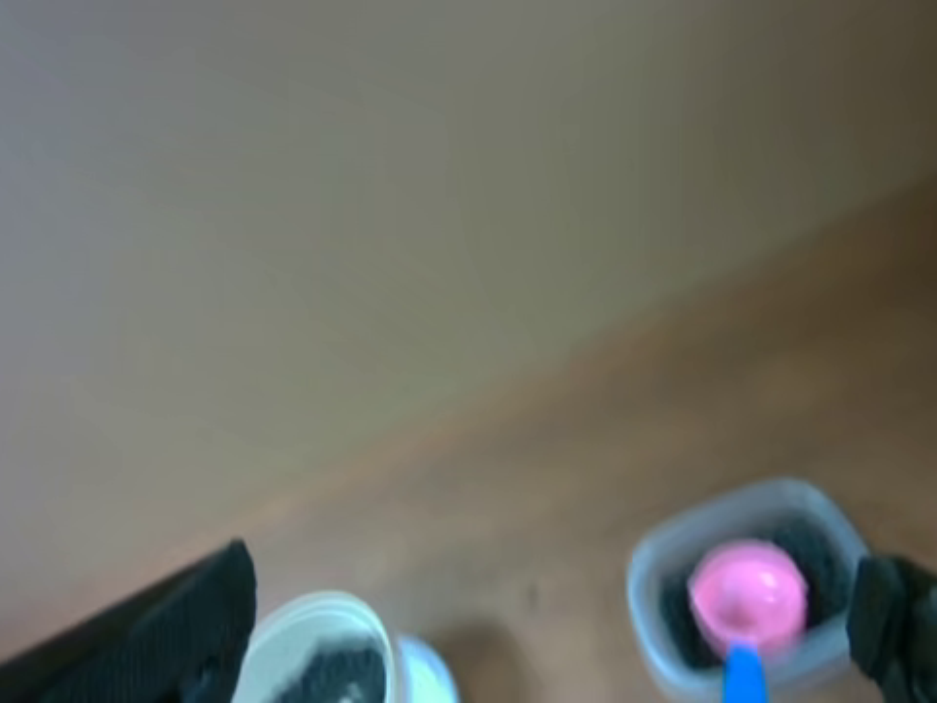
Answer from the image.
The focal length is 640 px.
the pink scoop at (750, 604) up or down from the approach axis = down
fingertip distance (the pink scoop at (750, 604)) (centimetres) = 40
